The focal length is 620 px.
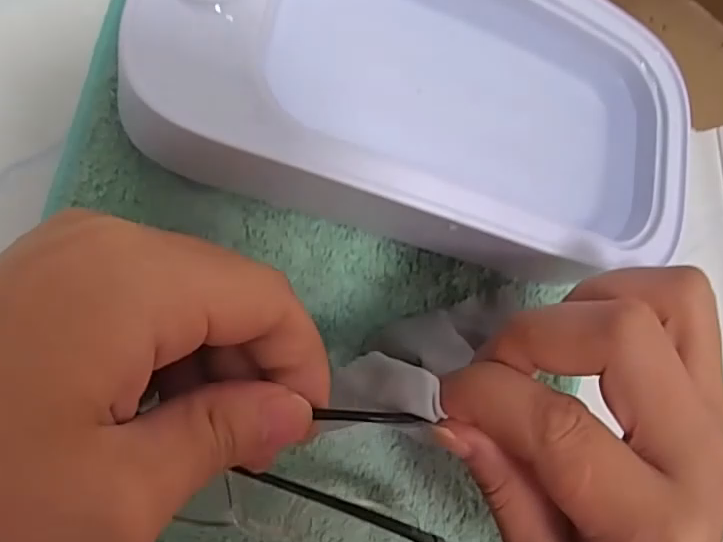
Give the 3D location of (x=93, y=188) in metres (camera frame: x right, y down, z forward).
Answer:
(-0.096, -0.031, 0.206)

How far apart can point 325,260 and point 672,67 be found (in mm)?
166

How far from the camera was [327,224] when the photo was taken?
0.237 metres

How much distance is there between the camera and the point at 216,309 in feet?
0.436

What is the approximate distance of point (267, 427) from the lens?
0.150 m

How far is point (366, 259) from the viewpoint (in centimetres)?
24.3

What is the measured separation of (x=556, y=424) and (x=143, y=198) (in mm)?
159

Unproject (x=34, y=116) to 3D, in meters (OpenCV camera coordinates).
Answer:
(-0.118, -0.059, 0.199)

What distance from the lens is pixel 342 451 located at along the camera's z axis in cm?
23.8

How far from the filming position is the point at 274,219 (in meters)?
0.230

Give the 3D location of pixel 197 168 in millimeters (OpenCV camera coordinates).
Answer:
(-57, -36, 208)

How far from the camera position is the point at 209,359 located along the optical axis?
164 mm

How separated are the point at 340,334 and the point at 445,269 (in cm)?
5.3

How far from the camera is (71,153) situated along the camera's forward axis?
204mm

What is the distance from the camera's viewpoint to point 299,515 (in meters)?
0.231
